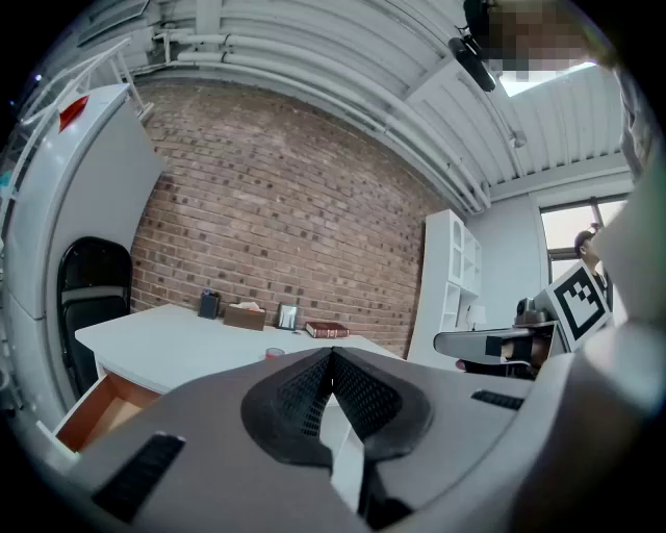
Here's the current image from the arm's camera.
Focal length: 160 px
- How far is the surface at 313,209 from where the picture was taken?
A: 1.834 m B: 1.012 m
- B
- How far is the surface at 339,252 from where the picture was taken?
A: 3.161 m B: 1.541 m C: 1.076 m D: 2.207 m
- C
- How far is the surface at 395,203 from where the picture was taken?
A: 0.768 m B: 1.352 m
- B
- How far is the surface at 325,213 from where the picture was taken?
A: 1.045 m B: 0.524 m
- A
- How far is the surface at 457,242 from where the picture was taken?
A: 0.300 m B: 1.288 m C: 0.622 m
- B
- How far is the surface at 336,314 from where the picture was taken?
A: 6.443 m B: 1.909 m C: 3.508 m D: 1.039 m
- D
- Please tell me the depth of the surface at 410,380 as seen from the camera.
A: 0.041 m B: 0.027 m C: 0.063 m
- C
